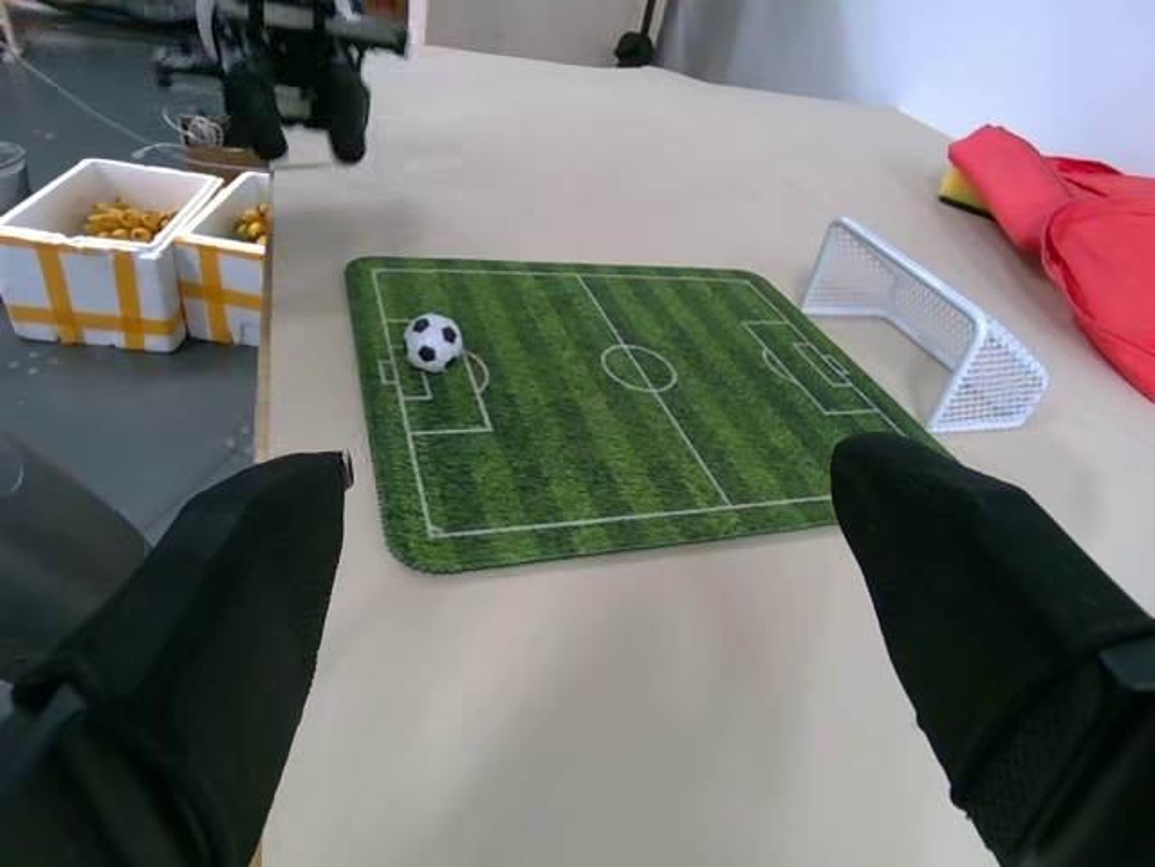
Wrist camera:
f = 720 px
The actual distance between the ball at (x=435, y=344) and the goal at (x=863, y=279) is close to 0.25 meters.
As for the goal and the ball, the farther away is the goal.
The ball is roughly 0.02 meters across.
